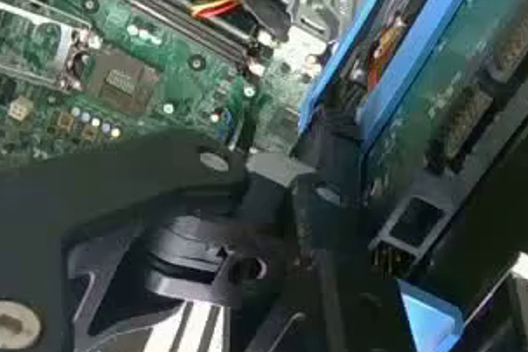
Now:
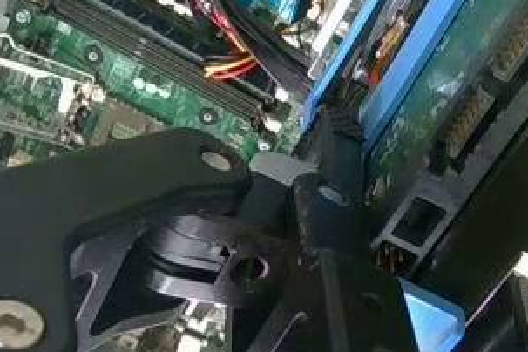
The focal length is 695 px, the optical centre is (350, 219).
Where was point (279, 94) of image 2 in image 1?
[262, 38]
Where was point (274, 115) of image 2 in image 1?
[258, 59]
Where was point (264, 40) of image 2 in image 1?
out of view
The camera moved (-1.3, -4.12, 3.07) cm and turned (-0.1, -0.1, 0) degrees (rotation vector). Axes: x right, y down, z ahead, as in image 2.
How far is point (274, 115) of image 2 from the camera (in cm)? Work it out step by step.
In image 1: (258, 59)
Lens distortion: small
Corrected for the turn = (258, 59) rotated by (0.1, 0.1, 0) degrees = (259, 58)
Shift in y = 58 - 115 = -57 px
Pixels from centre = 58 - 219 = -161 px
Depth = (focal length * move down - pixels from centre * move ahead) / shift = (695 * (-4.12) - (-161) * 3.07) / (-57) = (-2863.4 - (-494.27)) / (-57) = -2369.13 / (-57) = 41.6 cm
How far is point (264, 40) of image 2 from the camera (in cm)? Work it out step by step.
In image 1: out of view, so can't triangulate
Depth by eye ≈ 33.1 cm
